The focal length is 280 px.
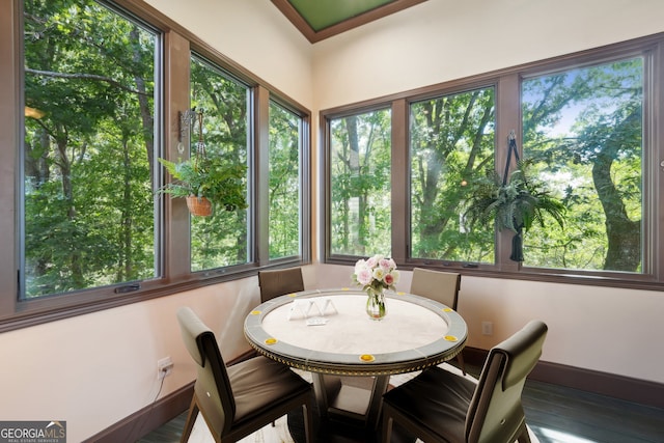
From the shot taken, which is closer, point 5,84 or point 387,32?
point 5,84

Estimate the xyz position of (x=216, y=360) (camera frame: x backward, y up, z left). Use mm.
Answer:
(-1218, -609, 507)

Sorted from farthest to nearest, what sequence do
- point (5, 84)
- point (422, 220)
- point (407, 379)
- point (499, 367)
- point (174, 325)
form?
point (422, 220) > point (407, 379) > point (174, 325) > point (5, 84) > point (499, 367)

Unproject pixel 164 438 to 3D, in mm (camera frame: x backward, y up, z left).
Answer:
(-1777, -1387, 1072)

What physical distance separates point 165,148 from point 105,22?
2.71ft

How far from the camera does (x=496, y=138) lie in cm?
273

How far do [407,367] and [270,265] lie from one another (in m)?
2.03

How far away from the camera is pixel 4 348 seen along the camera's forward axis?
4.27 feet

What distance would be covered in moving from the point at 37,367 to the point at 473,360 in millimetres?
3232

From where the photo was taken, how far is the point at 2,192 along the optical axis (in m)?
1.33

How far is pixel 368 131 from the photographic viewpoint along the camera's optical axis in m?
3.50

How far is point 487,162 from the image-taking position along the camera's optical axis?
110 inches

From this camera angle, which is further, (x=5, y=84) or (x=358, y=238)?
(x=358, y=238)

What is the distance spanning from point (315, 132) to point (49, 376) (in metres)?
3.31

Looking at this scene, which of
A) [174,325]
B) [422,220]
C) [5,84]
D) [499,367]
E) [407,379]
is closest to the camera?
[499,367]

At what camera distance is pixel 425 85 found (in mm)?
3037

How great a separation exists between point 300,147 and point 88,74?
2275 millimetres

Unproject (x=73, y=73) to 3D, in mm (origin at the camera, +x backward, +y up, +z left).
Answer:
(-1639, 875, 1526)

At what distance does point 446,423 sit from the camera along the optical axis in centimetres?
125

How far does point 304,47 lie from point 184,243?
2.96 meters

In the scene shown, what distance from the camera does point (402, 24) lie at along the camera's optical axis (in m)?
3.15

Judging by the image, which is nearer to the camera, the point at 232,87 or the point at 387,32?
the point at 232,87

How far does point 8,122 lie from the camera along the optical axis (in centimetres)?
134
